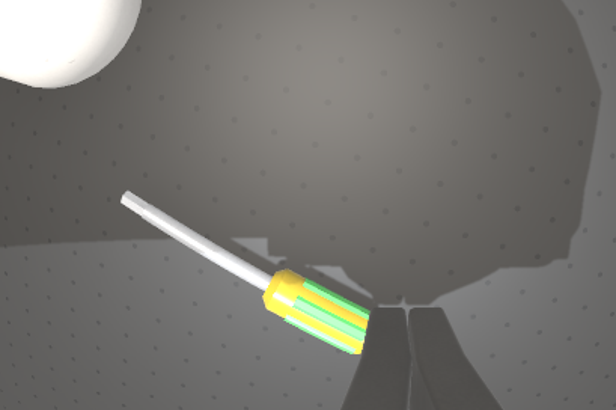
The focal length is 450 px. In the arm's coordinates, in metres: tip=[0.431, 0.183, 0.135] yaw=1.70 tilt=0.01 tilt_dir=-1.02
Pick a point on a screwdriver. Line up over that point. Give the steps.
Screwdriver: at (279, 288)
Spot straight below the gripper: (399, 287)
Offset right in the image ≈ -0.040 m
Offset up in the image ≈ 0.005 m
Image right, in the arm's axes = (cos(yaw), sin(yaw)) = (cos(1.70), sin(1.70)) = (-0.129, 0.992)
Image up, in the arm's axes = (-sin(yaw), cos(yaw)) = (-0.992, -0.129)
Move = offset right × image right + offset up × image up = -0.040 × (-0.129, 0.992) + 0.005 × (-0.992, -0.129) = (0.000, -0.040) m
Goal = tip + move = (0.431, 0.183) + (0.000, -0.040) = (0.431, 0.143) m
Distance to move = √(0.000² + (-0.040)²) = 0.040 m
Lined up to begin with (within 0.02 m)? 0.040 ≥ 0.02, so no
